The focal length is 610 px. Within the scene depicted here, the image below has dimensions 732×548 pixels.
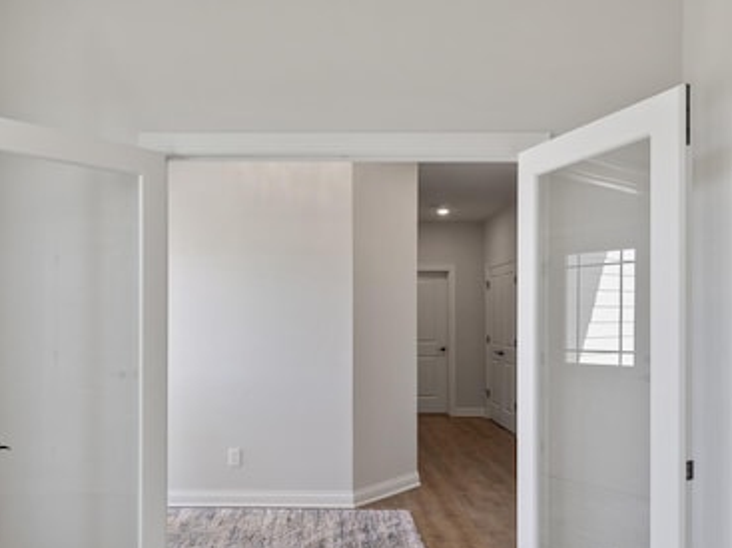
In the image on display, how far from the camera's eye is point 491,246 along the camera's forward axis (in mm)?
8532

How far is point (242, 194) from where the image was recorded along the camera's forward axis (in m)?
4.56

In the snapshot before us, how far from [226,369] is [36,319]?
2.29 metres

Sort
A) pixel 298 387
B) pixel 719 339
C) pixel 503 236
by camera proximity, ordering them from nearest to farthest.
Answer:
1. pixel 719 339
2. pixel 298 387
3. pixel 503 236

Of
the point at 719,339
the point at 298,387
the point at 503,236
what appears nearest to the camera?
the point at 719,339

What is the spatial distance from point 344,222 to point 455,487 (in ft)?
7.76

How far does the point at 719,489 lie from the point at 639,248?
0.96 meters

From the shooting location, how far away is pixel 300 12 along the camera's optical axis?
8.59 ft

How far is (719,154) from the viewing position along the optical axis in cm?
241

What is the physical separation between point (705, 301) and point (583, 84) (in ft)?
3.29

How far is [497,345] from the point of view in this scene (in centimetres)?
818

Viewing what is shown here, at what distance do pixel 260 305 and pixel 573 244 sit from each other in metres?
2.60

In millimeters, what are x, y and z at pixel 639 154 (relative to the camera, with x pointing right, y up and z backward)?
(916, 395, -2201)

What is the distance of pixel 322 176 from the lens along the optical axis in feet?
15.1

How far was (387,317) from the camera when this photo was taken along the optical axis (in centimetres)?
488

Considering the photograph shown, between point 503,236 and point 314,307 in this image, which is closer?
point 314,307

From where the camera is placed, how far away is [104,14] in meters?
2.56

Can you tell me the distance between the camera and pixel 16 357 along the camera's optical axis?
2143 mm

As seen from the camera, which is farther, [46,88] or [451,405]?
[451,405]

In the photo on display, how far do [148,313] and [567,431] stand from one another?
1723mm

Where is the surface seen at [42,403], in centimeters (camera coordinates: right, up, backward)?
(-123, -49, -219)

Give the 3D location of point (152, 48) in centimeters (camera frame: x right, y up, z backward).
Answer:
(-89, 93, -257)

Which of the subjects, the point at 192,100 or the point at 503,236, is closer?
the point at 192,100
